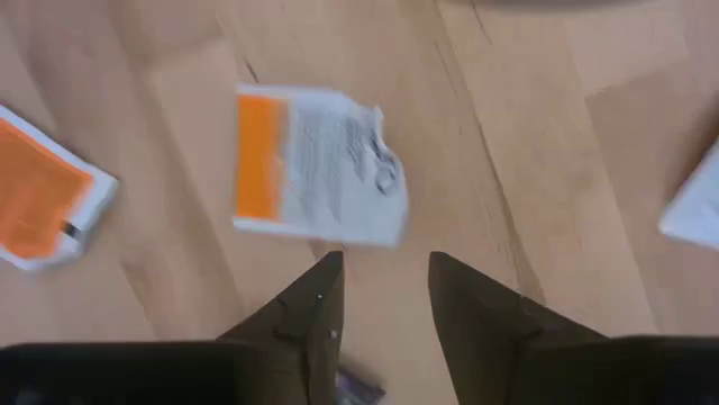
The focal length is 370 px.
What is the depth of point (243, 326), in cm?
6.2
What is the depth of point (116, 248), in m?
0.178
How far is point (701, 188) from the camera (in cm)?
15.8
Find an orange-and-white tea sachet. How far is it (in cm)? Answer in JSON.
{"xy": [315, 169], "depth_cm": 16.0}
